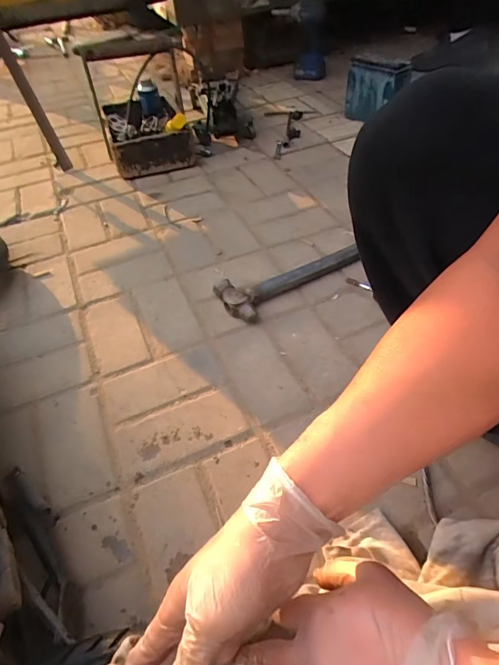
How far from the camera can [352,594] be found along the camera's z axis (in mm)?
274

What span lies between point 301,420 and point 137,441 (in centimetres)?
23.9

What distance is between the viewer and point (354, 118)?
1258 mm

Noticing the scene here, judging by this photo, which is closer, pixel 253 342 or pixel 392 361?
pixel 392 361

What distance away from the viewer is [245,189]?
1.052 m

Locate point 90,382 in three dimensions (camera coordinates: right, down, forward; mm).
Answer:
(-259, 81, 673)

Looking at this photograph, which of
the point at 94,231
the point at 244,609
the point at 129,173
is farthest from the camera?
the point at 129,173

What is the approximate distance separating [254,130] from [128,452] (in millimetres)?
1017

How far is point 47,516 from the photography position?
481mm

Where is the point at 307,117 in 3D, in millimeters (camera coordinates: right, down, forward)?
(180, -666, 1286)

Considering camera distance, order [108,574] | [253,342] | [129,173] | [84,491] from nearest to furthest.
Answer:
[108,574] → [84,491] → [253,342] → [129,173]

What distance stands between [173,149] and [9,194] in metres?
0.453

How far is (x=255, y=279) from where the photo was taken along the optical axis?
83.1cm

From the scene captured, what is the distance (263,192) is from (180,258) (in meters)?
0.312

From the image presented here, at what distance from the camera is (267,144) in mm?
1204

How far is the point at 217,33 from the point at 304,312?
1.252 m

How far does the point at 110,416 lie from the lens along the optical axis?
62.9 cm

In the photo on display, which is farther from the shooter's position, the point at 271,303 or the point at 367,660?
the point at 271,303

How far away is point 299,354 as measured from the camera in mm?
692

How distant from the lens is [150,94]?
117.3 centimetres

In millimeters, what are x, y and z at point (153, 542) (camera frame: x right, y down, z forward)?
(-117, 258, 509)

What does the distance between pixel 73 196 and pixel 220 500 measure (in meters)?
0.886
